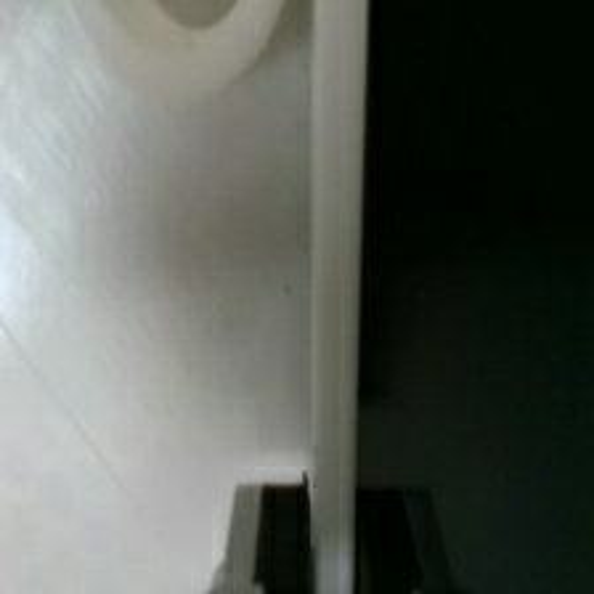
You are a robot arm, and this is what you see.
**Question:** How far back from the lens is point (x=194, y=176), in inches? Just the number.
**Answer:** 3.7

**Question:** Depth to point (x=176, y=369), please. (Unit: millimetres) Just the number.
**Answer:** 102

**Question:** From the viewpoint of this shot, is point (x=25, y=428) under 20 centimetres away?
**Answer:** yes

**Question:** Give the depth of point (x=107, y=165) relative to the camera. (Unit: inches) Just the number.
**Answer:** 3.6

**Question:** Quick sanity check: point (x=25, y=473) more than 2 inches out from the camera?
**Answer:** yes

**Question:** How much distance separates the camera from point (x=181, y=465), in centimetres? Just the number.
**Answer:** 10.7

